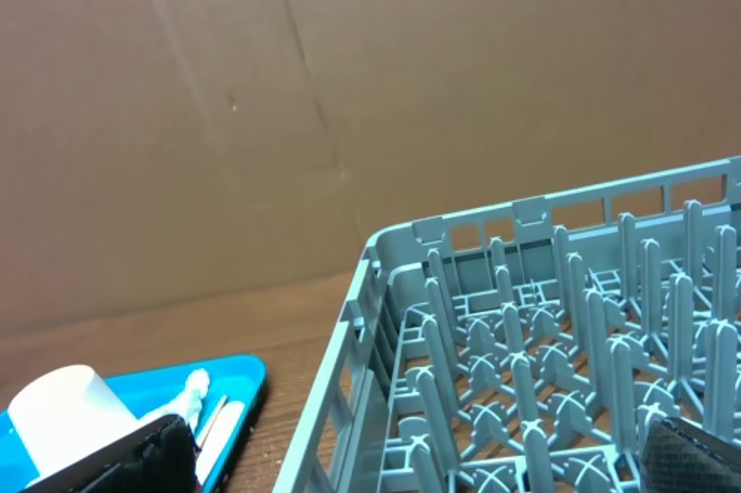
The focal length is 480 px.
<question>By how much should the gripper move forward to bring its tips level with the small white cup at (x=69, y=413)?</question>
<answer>0.203 meters</answer>
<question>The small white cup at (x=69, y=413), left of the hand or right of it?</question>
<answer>Left</answer>
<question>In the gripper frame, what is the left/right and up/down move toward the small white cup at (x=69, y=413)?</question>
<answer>Left by 0.261 meters and down by 0.176 meters</answer>
